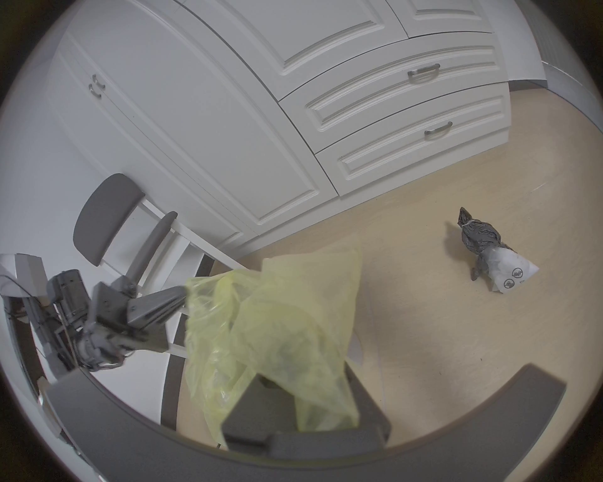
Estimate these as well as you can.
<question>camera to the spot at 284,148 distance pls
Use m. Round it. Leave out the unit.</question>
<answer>0.45</answer>
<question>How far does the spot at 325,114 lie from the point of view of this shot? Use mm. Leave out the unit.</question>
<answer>363</answer>
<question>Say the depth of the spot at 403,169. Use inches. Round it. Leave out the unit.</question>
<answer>19</answer>
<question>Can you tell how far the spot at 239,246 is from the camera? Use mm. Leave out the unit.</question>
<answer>816</answer>
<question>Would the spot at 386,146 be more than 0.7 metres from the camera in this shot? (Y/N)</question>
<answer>N.</answer>
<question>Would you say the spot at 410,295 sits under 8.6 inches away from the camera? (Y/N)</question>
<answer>N.</answer>
